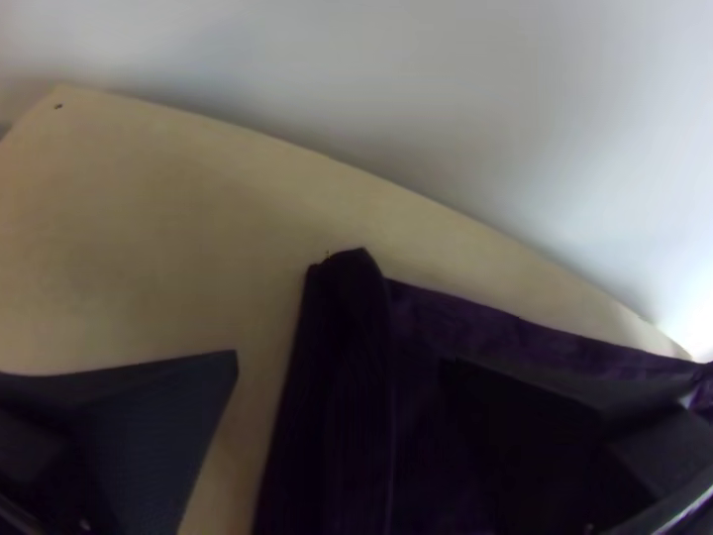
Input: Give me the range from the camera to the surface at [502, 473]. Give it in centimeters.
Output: roughly 6.8 centimeters
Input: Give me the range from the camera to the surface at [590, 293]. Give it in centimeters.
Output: roughly 30.9 centimeters
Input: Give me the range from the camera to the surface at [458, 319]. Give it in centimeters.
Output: roughly 18.4 centimeters
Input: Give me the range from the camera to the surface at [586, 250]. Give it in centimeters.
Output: roughly 44.4 centimeters
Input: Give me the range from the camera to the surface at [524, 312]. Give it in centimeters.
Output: roughly 23.1 centimeters
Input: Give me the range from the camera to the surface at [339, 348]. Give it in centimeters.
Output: roughly 14.0 centimeters
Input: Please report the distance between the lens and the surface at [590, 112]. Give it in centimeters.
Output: roughly 27.2 centimeters
